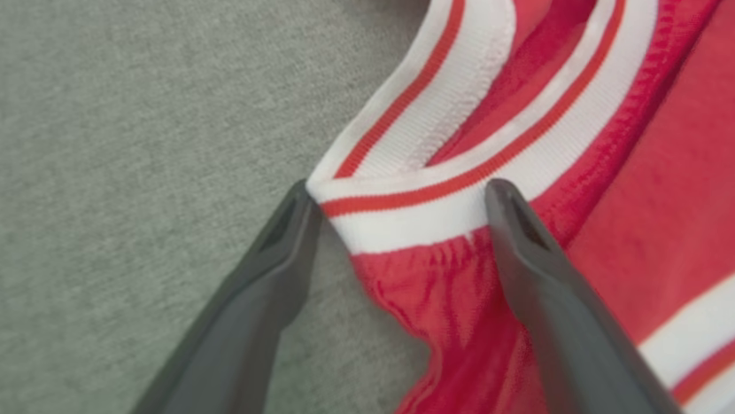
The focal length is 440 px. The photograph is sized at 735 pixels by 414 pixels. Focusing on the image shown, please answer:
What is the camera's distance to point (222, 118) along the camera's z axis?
0.118 m

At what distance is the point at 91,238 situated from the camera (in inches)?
4.30

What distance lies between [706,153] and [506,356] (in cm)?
6.1

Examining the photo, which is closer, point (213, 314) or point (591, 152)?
point (213, 314)

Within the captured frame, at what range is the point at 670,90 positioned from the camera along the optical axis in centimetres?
9.2

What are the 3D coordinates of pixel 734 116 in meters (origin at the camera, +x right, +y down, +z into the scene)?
(0.081, -0.019, 0.085)

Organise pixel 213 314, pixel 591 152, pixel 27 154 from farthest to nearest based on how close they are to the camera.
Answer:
pixel 27 154 → pixel 591 152 → pixel 213 314

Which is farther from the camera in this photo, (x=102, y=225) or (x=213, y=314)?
(x=102, y=225)

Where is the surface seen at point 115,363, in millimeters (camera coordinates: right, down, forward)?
(-52, 32, 100)

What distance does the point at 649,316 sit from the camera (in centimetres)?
8.2

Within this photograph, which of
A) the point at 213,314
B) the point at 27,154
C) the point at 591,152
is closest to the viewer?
the point at 213,314

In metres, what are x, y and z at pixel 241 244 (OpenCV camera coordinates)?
(-0.029, 0.008, 0.106)

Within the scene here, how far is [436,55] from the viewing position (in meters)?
0.093

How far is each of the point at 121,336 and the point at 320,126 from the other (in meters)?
0.064

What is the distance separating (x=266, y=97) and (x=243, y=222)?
3.5 cm

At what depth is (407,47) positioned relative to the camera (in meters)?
0.120

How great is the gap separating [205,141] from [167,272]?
3.3 cm

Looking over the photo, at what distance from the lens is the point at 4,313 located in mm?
105

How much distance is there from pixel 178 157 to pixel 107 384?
0.171ft

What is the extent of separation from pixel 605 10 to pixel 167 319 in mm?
125

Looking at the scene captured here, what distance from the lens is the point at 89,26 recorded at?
135mm

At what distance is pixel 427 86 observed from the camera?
0.096m

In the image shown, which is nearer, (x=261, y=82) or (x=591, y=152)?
(x=591, y=152)
